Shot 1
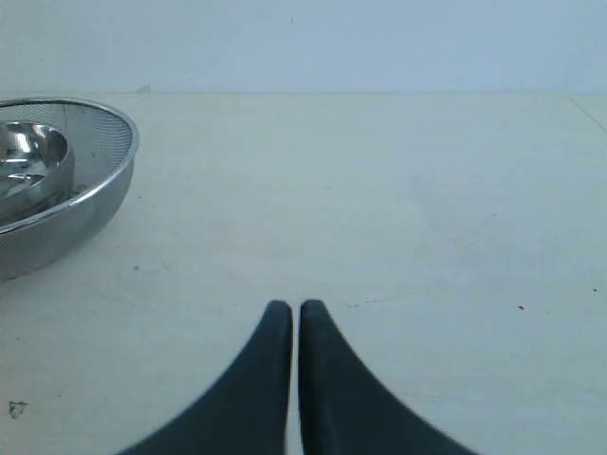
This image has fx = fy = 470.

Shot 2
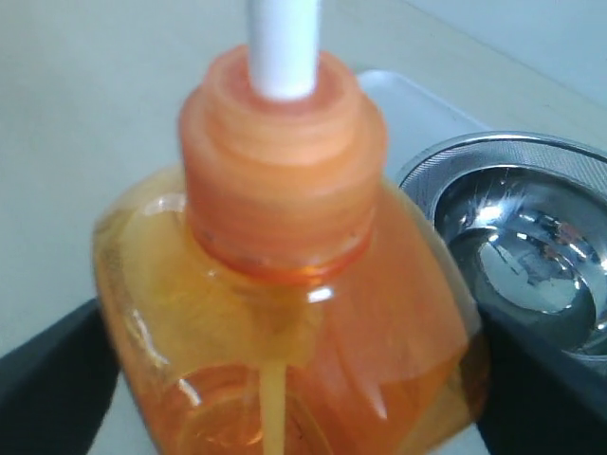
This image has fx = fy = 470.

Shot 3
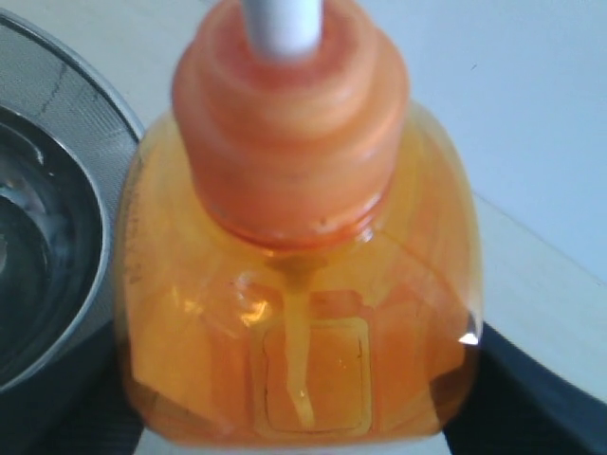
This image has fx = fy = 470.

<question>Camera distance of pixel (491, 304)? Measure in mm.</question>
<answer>around 390 millimetres</answer>
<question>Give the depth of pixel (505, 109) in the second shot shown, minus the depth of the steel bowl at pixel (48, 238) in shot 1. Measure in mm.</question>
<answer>186 millimetres</answer>
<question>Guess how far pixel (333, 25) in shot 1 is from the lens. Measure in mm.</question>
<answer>around 600 millimetres</answer>
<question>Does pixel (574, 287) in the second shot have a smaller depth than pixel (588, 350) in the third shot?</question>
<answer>yes</answer>
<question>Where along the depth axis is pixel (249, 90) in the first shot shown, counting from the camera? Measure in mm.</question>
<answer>around 660 millimetres</answer>
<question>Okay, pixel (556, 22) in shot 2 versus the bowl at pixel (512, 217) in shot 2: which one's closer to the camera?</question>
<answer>the bowl at pixel (512, 217) in shot 2</answer>
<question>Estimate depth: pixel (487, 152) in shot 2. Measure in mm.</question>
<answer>around 330 millimetres</answer>
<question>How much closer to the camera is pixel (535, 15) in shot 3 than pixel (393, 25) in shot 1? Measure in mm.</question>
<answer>265 millimetres</answer>
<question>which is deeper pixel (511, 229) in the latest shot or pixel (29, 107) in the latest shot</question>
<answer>pixel (511, 229) in the latest shot</answer>
